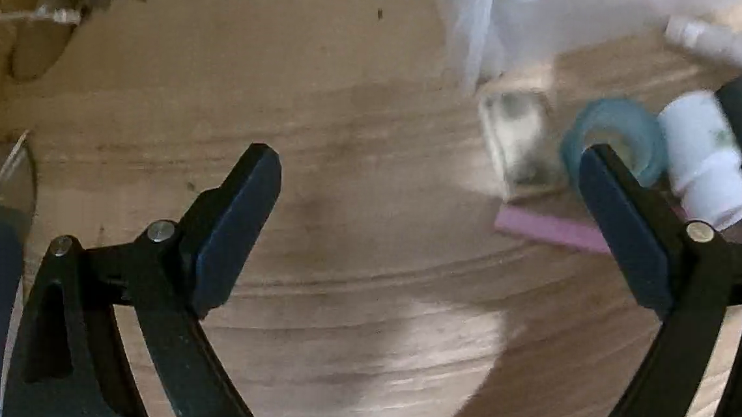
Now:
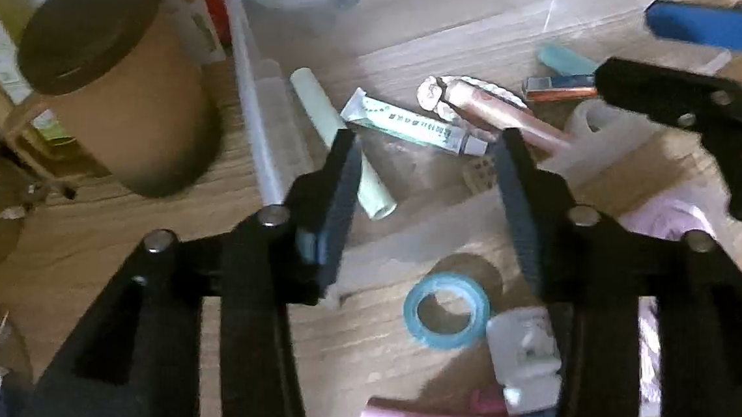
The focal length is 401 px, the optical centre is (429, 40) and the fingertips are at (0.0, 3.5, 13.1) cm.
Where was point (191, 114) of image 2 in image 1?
out of view
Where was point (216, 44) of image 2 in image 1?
out of view
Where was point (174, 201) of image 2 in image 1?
out of view
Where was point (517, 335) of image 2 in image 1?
[707, 116]
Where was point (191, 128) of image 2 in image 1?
out of view
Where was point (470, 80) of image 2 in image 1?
out of view
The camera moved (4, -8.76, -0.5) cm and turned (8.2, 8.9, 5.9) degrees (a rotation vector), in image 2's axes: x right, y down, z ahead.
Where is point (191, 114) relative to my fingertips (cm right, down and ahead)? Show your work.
Same point in image 1: out of view, so can't triangulate
Depth ≈ 18.6 cm
Right of the camera ≈ -12.8 cm
Down from the camera ≈ 4.0 cm
Offset = (right, down, depth) − fingertips = (-12.8, 4.0, 18.6) − (0.0, 3.5, 13.1) = (-12.8, 0.5, 5.5) cm
Between the fingers? no
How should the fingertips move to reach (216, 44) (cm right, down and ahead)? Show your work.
Same point in image 1: out of view, so can't triangulate
Depth ≈ 26.2 cm
Right of the camera ≈ -15.5 cm
Down from the camera ≈ 0.3 cm
Offset = (right, down, depth) − fingertips = (-15.5, 0.3, 26.2) − (0.0, 3.5, 13.1) = (-15.5, -3.2, 13.1) cm
Between the fingers? no
